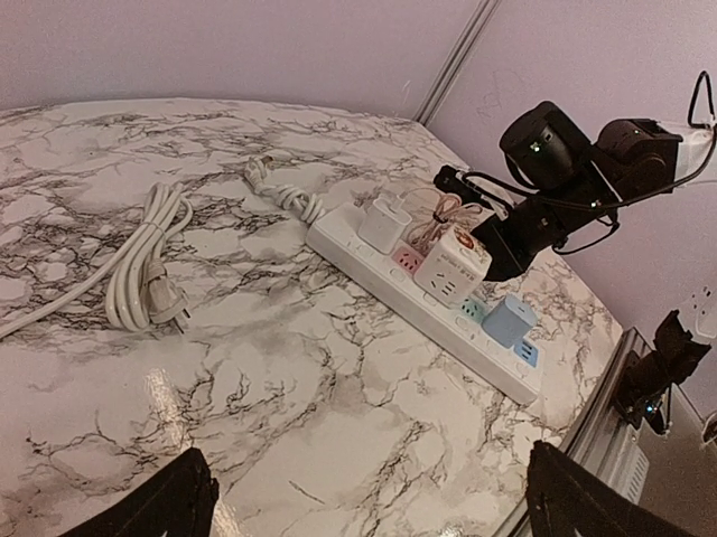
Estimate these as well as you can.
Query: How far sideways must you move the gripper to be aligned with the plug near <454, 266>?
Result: Right 8.6 centimeters
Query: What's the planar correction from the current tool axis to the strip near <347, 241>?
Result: Left 2.1 centimeters and down 4.5 centimeters
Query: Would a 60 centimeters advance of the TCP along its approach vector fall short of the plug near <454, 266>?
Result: No
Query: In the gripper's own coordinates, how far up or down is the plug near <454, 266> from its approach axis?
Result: Down 5.9 centimeters
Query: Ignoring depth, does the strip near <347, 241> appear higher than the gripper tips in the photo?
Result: Yes
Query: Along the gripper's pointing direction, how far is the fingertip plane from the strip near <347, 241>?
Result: Approx. 31.2 centimeters
